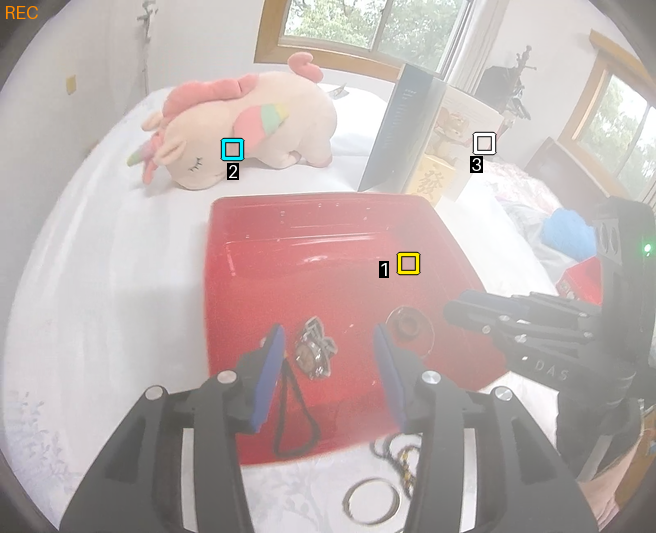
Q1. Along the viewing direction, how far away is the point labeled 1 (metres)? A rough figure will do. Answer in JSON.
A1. {"value_m": 0.31}

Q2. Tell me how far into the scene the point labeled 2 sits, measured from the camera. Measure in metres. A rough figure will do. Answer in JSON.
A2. {"value_m": 0.28}

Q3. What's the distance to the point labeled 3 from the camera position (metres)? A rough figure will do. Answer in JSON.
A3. {"value_m": 0.34}

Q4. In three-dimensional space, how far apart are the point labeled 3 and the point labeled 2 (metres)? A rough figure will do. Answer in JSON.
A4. {"value_m": 0.41}

